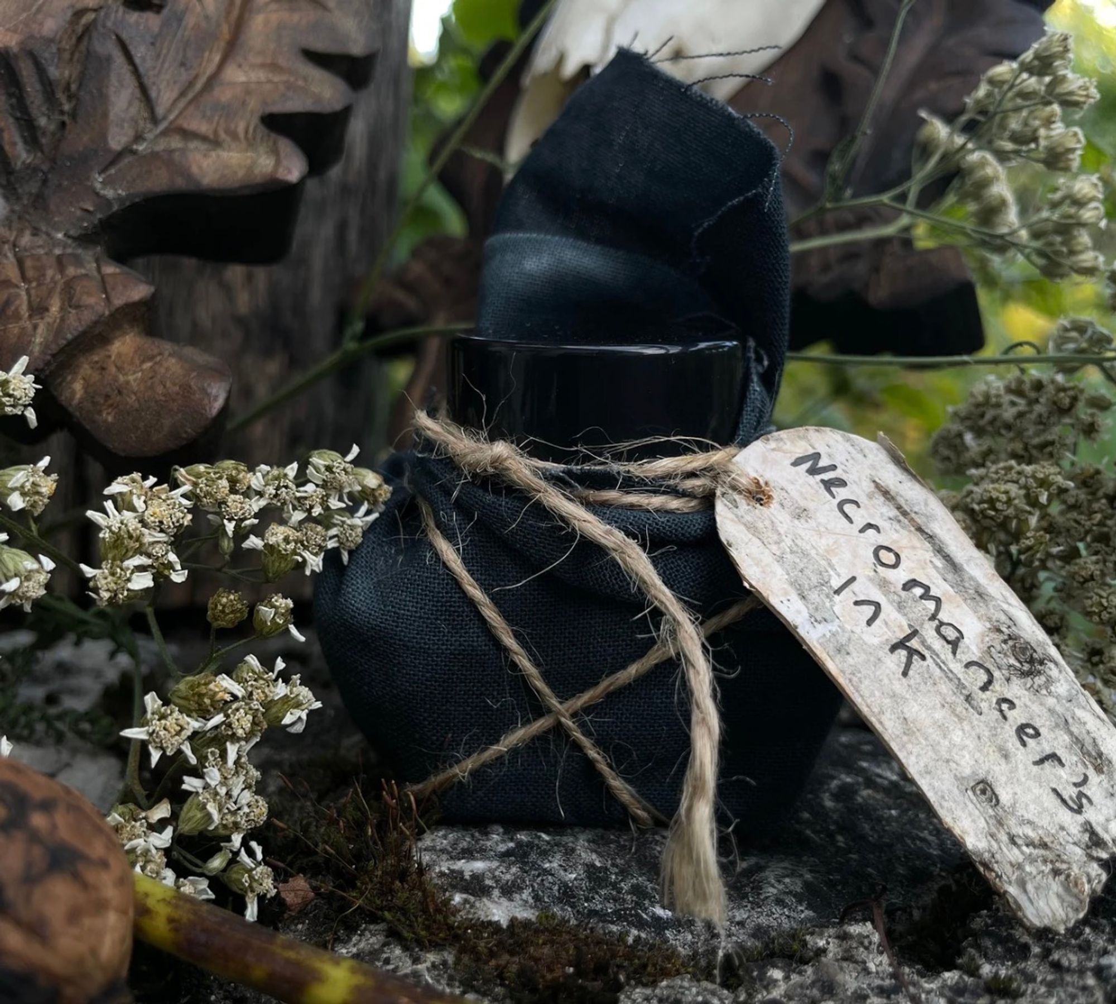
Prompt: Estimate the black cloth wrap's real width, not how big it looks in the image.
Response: 7.5 centimeters or so.

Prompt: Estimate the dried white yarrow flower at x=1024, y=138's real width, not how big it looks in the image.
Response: 3.7 centimeters or so.

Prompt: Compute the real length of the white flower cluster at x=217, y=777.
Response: I'd guess 4.2 centimeters.

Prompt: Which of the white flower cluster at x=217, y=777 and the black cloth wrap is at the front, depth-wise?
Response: That's the white flower cluster.

